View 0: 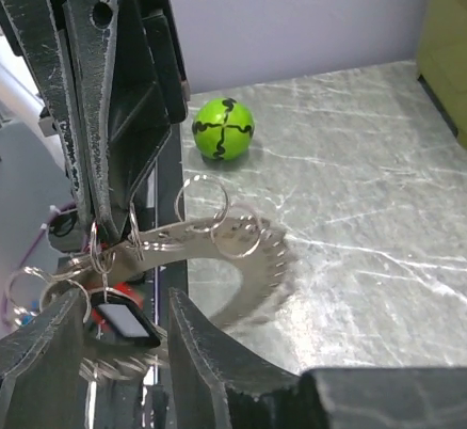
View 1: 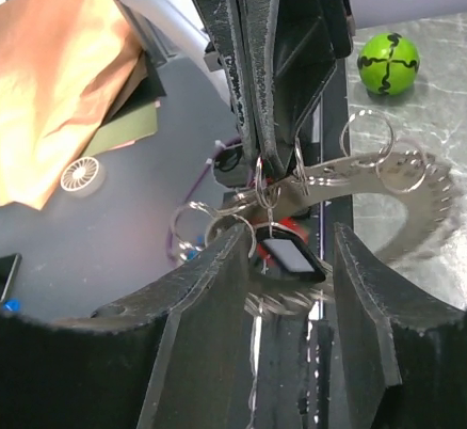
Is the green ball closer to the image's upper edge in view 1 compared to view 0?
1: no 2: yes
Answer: 2
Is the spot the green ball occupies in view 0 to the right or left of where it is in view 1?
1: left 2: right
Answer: 1
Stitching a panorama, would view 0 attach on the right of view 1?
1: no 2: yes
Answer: 2
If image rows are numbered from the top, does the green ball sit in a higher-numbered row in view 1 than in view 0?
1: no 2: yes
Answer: 1
